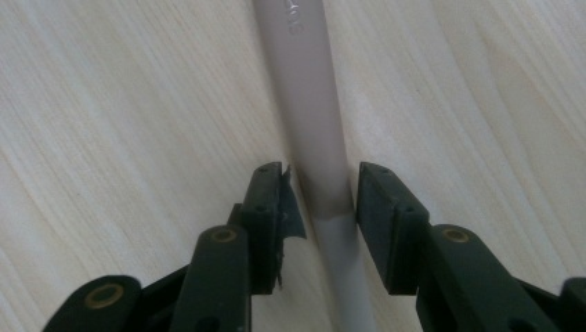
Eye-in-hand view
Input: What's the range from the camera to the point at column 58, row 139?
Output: Roughly 117 mm from the viewpoint.
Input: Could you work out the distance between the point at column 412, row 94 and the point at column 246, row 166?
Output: That's roughly 71 mm.
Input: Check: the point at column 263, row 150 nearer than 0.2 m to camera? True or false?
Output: true
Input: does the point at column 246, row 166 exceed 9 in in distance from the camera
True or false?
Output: false
